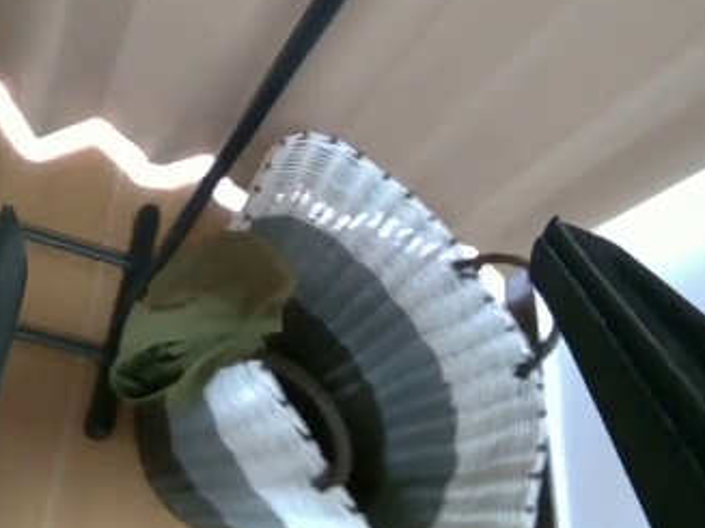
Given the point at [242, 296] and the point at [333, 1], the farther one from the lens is the point at [333, 1].
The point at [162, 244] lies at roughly 112.0 centimeters from the camera.
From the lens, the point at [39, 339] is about 98.0 centimeters away.
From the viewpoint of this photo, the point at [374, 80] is 100.8 centimeters away.
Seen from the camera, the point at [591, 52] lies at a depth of 99.0 centimeters.
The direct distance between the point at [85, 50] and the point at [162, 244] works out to 33.6 centimeters.
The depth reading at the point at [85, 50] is 91.0 centimeters.
